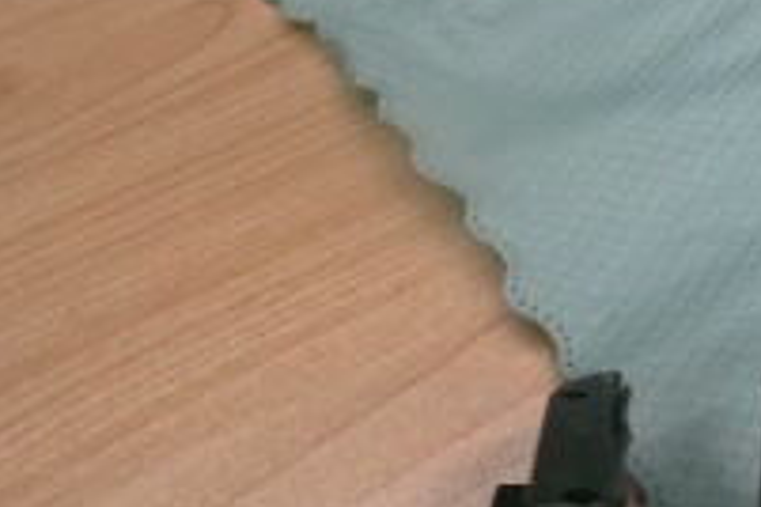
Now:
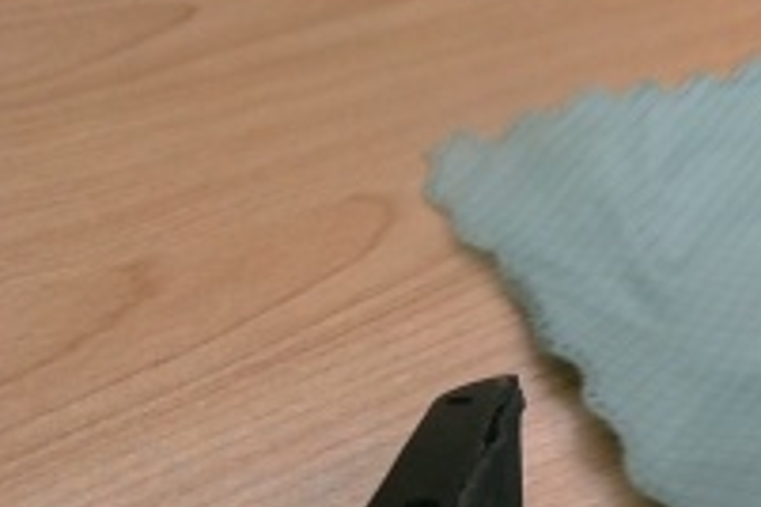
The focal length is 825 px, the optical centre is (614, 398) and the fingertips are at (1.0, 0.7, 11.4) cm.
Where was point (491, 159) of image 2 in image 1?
out of view
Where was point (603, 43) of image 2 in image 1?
out of view
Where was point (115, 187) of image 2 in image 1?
out of view
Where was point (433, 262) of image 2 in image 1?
[265, 44]
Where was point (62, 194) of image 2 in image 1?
out of view
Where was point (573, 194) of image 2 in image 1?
out of view
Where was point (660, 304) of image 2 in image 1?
[472, 52]
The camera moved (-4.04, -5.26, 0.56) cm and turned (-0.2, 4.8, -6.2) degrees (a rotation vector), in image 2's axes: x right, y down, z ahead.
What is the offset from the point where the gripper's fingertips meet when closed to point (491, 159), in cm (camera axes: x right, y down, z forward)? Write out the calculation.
Same point in image 1: out of view, so can't triangulate
Depth ≈ 15.9 cm
Right of the camera = (x - centre x) · depth / focal length = (491 - 614) · 15.9 / 825 = -2.4 cm
Down from the camera = (y - centre y) · depth / focal length = (159 - 398) · 15.9 / 825 = -4.6 cm
From the fingertips = (right, down, depth) - fingertips = (-2.4, -4.6, 15.9) - (1.0, 0.7, 11.4) = (-3.4, -5.3, 4.5) cm
Would the fingertips close on that exact spot? no
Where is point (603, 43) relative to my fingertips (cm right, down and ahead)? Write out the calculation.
Same point in image 1: out of view, so can't triangulate
Depth ≈ 17.9 cm
Right of the camera = (x - centre x) · depth / focal length = (603 - 614) · 17.9 / 825 = -0.2 cm
Down from the camera = (y - centre y) · depth / focal length = (43 - 398) · 17.9 / 825 = -7.7 cm
From the fingertips = (right, down, depth) - fingertips = (-0.2, -7.7, 17.9) - (1.0, 0.7, 11.4) = (-1.2, -8.4, 6.5) cm
Would the fingertips close on that exact spot? no
